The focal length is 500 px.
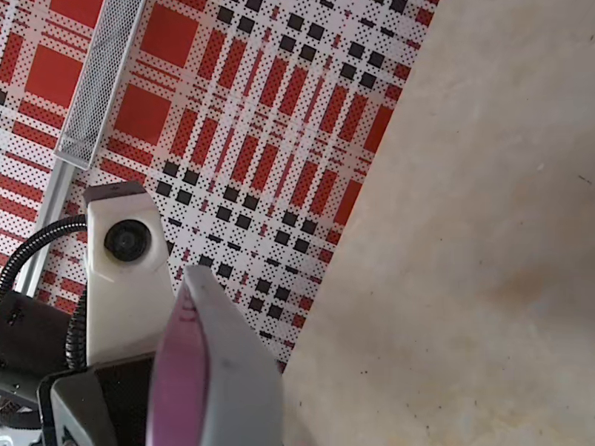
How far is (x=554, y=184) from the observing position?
0.438 meters

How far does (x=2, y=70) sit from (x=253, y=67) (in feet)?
1.225

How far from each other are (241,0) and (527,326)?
0.567 meters

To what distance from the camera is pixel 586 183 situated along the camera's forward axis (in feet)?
1.353

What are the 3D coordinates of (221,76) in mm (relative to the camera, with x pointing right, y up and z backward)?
(-120, 206, -754)

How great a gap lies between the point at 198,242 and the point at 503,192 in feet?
1.443

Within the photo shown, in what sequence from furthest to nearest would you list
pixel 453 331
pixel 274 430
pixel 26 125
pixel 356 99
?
pixel 356 99
pixel 26 125
pixel 453 331
pixel 274 430

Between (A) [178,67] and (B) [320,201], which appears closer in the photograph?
(A) [178,67]

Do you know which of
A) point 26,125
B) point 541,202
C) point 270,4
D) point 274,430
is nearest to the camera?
point 274,430

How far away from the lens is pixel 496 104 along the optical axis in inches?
21.59

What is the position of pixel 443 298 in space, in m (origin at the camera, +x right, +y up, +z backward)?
(0.127, -0.067, -0.505)

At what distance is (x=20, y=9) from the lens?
0.660m

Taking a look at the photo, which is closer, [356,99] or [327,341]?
[327,341]

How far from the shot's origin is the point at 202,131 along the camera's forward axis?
0.756 meters

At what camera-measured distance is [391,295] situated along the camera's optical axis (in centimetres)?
58.5

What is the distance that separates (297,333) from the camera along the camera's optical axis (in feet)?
2.754

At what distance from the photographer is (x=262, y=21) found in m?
0.763

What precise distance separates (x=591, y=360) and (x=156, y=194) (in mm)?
570

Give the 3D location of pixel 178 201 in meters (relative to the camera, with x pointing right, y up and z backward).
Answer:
(-0.188, 0.032, -0.759)

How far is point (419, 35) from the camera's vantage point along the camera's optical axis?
0.832 m

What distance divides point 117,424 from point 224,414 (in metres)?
0.167

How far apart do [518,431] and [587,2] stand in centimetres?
33.3
